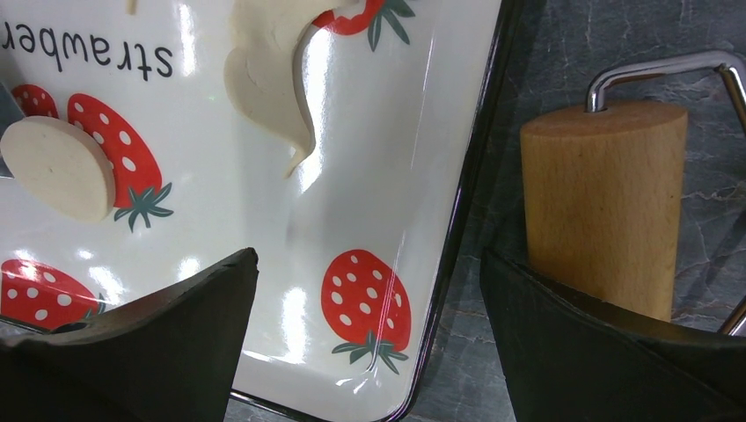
**Question:** What's the forward offset of the dough at <55, 158> from the fingertips along the tool axis in cm? Tell me briefly.
**Answer:** Looks like 5.2 cm.

**Question:** How far would the fingers have to move in a straight line to touch the wooden rolling pin at <602, 153> in cm? Tell me briefly.
**Answer:** approx 8.7 cm

**Question:** How far from the tips of my gripper is the strawberry-print tray at <350, 226> in cm? Tell me briefly.
**Answer:** About 1.6 cm.

